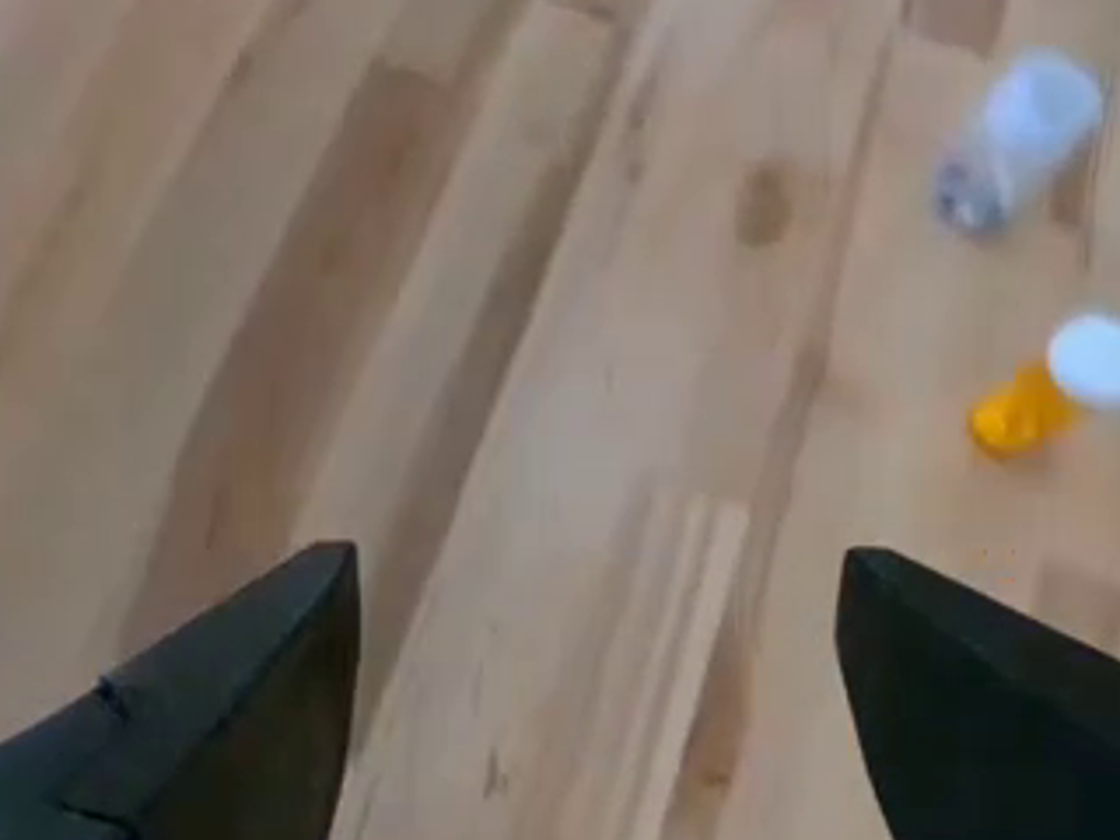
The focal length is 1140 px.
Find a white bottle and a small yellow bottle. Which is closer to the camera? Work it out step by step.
White bottle: pixel (1037, 120), depth ≈ 36.0 cm
Small yellow bottle: pixel (1090, 379), depth ≈ 32.4 cm
Compare the depths: 32.4 < 36.0
Closer: small yellow bottle
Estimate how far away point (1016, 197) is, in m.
0.396
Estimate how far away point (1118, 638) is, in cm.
36.3
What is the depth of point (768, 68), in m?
0.428
